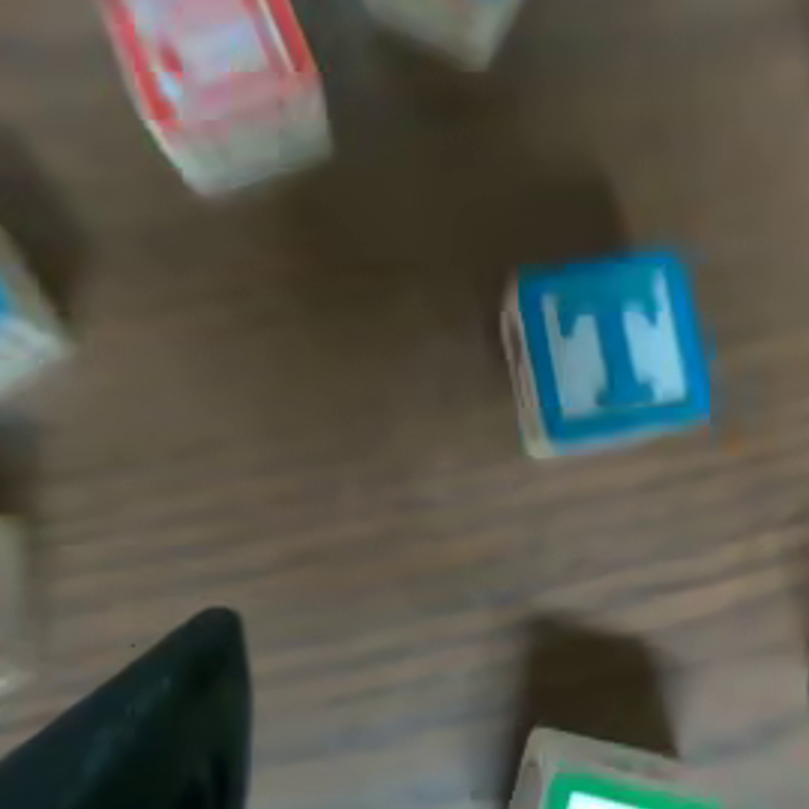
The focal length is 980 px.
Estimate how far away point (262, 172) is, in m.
0.195
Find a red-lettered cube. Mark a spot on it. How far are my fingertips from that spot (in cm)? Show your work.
Where the fingertips would meet: pixel (516, 669), depth ≈ 9.5 cm
Red-lettered cube: pixel (214, 55), depth ≈ 17.0 cm
Ahead = object depth - fingertip depth = 17.0 - 9.5 = 7.5 cm
Right of the fingertips ≈ -5.4 cm
Down from the fingertips ≈ -8.1 cm
Distance = √(ahead² + right² + down²) = √(7.5² + (-5.4)² + (-8.1)²) = 12.3 cm
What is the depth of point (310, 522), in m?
0.187
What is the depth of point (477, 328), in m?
0.198
